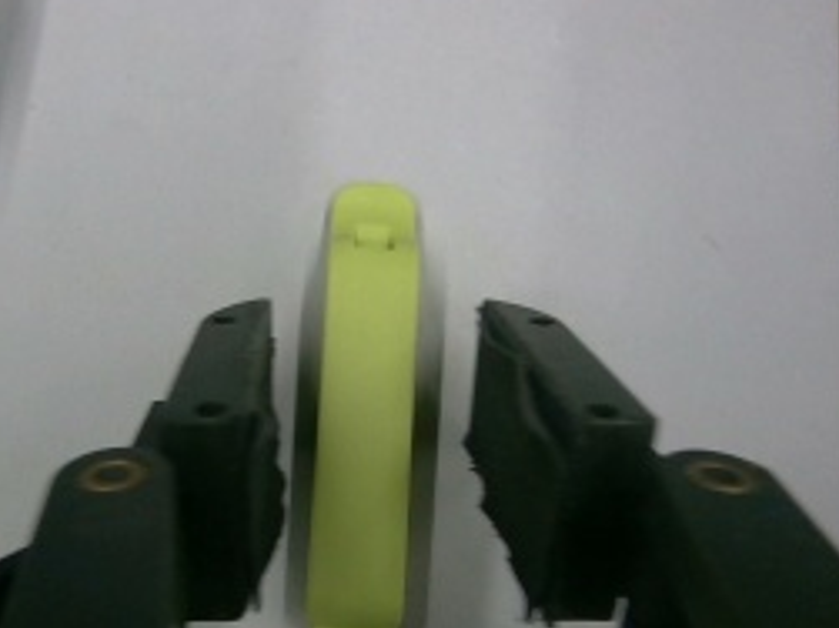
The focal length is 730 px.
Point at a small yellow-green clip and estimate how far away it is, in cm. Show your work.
Location: (372, 248)
Edges: (319, 411), (412, 416)
Apparent size = sqrt((412 - 319)^2 + (416 - 411)^2) = 93 px
True size: about 1.2 cm
Distance from the camera = focal length * true size / apparent size = 730 * 1.2 / 93 = 9.4 cm
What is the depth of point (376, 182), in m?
0.115
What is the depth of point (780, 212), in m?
0.115
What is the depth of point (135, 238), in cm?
11.3
